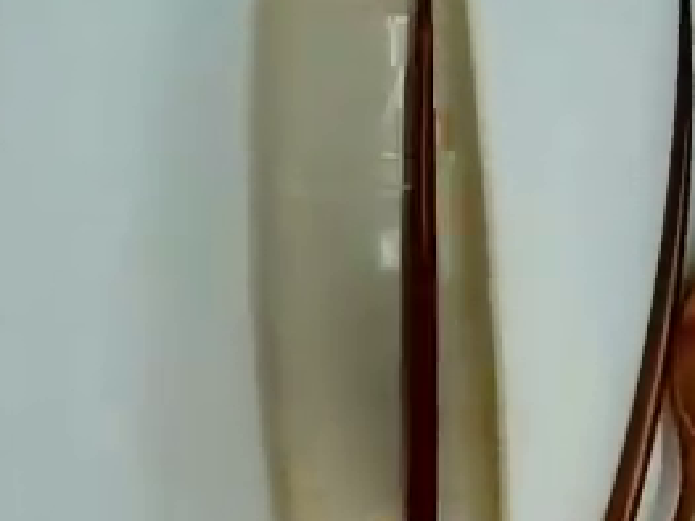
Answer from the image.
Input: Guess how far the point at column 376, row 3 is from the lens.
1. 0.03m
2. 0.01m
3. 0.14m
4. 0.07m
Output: 3. 0.14m
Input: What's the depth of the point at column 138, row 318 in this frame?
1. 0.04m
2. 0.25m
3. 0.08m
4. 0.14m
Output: 4. 0.14m
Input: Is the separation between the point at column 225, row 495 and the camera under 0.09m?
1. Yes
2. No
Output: 2. No
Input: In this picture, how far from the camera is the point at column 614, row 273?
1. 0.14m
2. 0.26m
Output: 1. 0.14m
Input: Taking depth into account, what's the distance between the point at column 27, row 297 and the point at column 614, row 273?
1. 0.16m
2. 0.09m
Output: 1. 0.16m
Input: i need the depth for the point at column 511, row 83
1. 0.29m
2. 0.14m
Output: 2. 0.14m
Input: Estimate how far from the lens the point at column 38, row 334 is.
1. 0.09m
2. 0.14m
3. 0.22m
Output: 2. 0.14m
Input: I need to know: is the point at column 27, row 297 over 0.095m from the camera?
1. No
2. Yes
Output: 2. Yes
